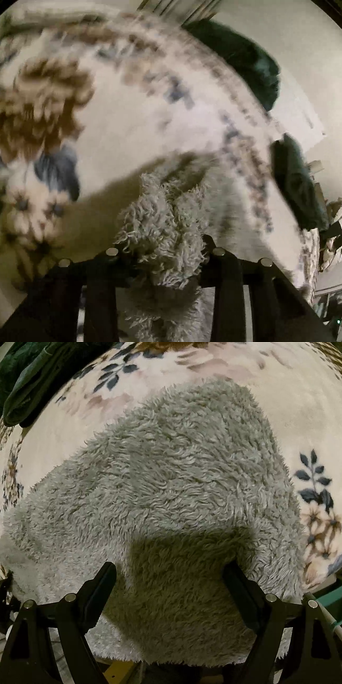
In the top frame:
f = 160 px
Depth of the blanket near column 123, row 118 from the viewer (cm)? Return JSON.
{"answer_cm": 17.4}
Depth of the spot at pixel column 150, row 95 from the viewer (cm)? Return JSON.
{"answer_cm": 21.9}
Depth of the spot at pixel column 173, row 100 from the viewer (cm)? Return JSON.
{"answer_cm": 24.6}
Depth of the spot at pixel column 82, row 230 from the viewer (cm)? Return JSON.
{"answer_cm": 10.8}
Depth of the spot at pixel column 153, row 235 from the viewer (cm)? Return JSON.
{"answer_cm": 8.9}
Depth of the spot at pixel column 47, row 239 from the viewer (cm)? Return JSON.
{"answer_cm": 8.8}
